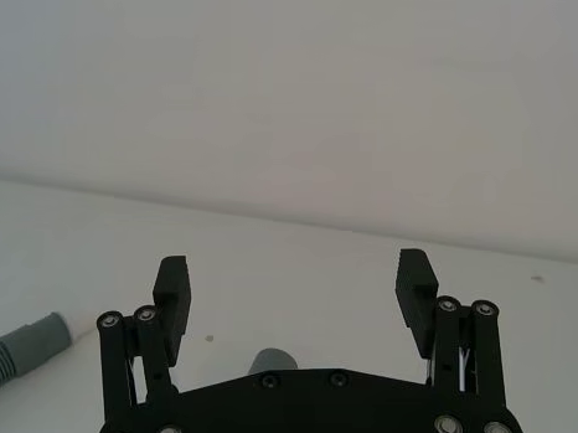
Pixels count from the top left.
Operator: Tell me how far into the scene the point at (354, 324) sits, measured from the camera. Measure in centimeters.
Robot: 37.4
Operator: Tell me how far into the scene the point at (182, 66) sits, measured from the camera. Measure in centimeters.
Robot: 45.3
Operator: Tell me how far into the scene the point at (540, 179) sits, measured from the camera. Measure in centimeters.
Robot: 44.9
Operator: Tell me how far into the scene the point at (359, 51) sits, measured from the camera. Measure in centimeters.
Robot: 41.5
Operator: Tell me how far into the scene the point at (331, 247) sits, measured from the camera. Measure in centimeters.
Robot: 46.7
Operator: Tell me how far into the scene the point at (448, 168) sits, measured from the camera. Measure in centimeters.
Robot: 45.7
